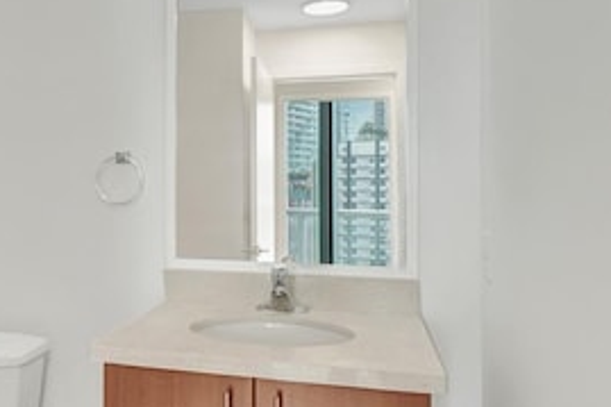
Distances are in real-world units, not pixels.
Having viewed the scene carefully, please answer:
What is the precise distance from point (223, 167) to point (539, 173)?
971 mm

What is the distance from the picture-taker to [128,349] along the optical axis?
1.36 meters

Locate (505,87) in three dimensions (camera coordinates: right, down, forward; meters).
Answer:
(0.44, -0.27, 1.52)

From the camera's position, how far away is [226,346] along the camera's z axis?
1.39 metres

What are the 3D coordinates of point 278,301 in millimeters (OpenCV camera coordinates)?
(-92, 278, 1800)

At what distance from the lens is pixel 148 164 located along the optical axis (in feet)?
6.28

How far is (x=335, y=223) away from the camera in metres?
1.89

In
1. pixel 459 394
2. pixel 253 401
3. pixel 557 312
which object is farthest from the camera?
pixel 459 394

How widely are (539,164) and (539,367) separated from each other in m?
0.36

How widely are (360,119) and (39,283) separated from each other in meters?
1.16

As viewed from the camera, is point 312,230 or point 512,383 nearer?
point 512,383

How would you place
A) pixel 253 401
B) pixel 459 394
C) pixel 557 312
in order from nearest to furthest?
pixel 557 312, pixel 253 401, pixel 459 394

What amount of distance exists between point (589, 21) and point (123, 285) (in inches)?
58.2

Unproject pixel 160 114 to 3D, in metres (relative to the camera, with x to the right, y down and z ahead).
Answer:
(-0.47, -0.28, 1.90)

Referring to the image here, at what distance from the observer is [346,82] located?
188 centimetres

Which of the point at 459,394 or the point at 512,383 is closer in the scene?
the point at 512,383

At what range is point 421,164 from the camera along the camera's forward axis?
6.11 feet

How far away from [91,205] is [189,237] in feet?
1.12

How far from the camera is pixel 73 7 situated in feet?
6.26

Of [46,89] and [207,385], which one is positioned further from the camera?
[46,89]

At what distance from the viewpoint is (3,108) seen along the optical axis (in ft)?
6.35

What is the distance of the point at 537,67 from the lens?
1.23 m

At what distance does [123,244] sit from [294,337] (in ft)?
2.03
